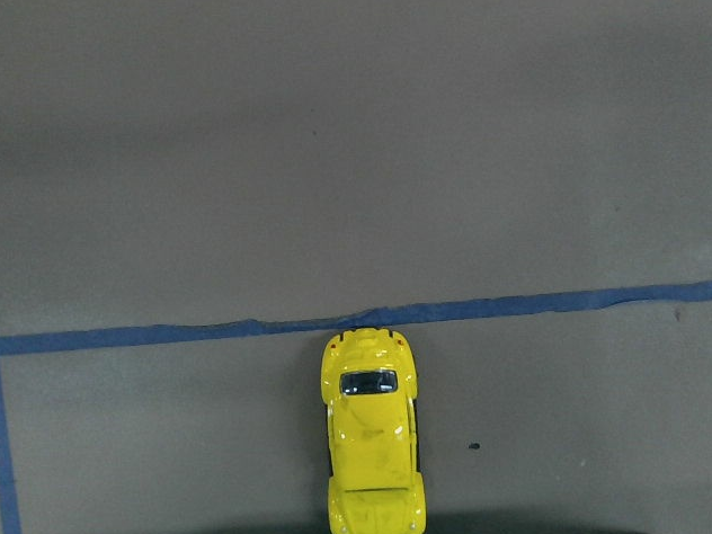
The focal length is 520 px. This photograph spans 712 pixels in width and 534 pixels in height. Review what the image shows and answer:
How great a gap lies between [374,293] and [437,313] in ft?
0.112

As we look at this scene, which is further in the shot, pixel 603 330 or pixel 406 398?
pixel 603 330

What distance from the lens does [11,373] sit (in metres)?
0.275

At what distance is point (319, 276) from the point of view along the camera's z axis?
268mm

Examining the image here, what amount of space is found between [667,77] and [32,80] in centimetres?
32.2

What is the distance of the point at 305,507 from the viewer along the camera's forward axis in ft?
0.899

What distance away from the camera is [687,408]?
266 millimetres

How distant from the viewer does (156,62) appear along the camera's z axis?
0.868ft

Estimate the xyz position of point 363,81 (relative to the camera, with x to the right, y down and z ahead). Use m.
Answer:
(0.004, -0.093, 0.263)

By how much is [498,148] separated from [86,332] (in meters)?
0.233

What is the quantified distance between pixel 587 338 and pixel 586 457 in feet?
0.205

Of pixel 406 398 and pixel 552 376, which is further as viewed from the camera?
pixel 552 376

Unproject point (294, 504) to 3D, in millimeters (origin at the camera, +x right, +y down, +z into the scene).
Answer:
(-32, 125, 274)

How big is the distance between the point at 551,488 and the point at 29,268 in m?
0.295

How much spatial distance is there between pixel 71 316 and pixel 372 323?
0.516ft

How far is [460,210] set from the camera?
26.5 cm

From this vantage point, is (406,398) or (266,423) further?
(266,423)

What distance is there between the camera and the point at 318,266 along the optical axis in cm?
26.8

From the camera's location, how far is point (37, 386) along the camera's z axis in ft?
0.902

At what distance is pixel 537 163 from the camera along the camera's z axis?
26.2cm

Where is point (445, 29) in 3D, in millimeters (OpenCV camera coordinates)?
(45, -119, 260)
